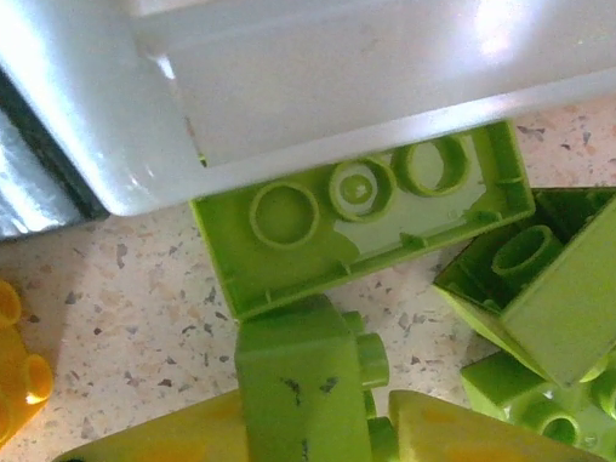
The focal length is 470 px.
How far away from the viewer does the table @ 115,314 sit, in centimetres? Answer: 10.1 centimetres
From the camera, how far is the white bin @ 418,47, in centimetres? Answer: 6.3 centimetres
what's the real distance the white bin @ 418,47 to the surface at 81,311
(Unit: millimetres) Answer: 84 millimetres
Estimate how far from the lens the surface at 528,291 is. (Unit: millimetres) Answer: 76 millimetres
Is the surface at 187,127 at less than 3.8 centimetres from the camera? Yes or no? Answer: No
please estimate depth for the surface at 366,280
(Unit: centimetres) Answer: 10.5 centimetres
